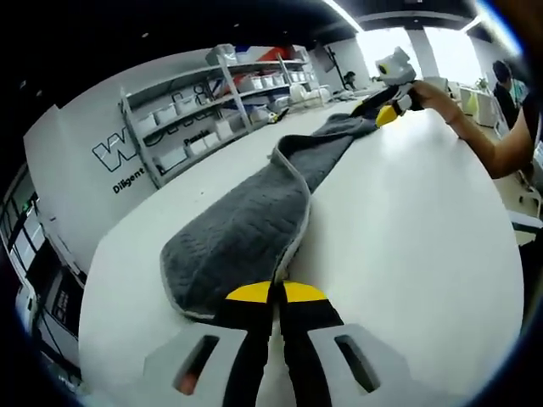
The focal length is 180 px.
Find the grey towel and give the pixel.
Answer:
(246, 229)

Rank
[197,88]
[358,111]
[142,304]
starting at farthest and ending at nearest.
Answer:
[197,88]
[358,111]
[142,304]

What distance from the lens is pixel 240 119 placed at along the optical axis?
290.5cm

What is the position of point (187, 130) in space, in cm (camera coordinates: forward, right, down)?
(239.8, -136.7, -114.1)

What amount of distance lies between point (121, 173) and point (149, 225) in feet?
7.202

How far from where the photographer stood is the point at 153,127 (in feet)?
5.494

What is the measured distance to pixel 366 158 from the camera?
0.950 ft

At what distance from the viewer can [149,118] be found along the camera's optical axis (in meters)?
1.603

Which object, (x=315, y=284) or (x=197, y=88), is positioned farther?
(x=197, y=88)

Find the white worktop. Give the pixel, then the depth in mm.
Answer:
(407,220), 145 mm

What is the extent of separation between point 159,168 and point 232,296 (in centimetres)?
241.1

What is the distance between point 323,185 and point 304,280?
0.526 feet

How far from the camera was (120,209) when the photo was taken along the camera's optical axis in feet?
5.717

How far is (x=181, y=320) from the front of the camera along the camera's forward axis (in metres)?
0.137

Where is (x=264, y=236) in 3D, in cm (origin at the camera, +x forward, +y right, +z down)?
(19.4, -1.2, 3.7)

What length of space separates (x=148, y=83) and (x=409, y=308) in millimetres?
3254

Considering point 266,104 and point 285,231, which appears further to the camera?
point 266,104

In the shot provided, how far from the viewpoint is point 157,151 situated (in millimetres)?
2097

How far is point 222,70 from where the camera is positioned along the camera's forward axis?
2027mm
